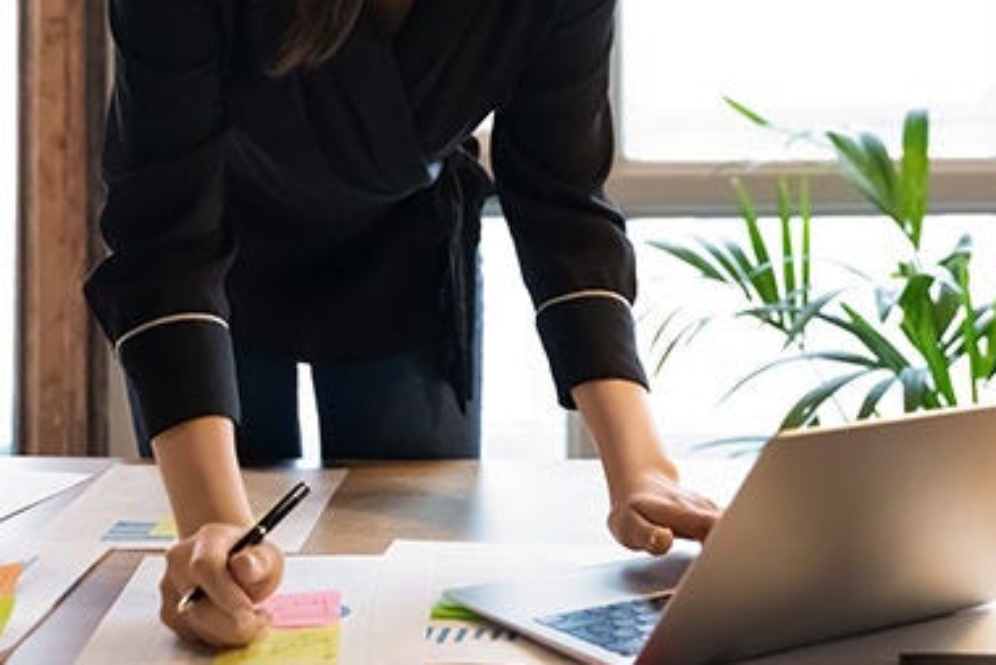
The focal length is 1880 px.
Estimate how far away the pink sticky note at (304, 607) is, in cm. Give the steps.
Edge pixels: (266, 611), (342, 608)
Physical size ≈ 4.8 cm
Size in pixels = √((342 - 266)² + (611 - 608)²) = 76 px
Distance from the camera = focal length · physical size / size in pixels = 1880 · 4.8 / 76 = 118.7 cm
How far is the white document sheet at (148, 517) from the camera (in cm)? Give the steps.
Edge pixels: (64, 508), (326, 506)
Physical size ≈ 20.3 cm
Size in pixels = √((326 - 64)² + (508 - 506)²) = 262 px
Distance from the camera = focal length · physical size / size in pixels = 1880 · 20.3 / 262 = 145.7 cm
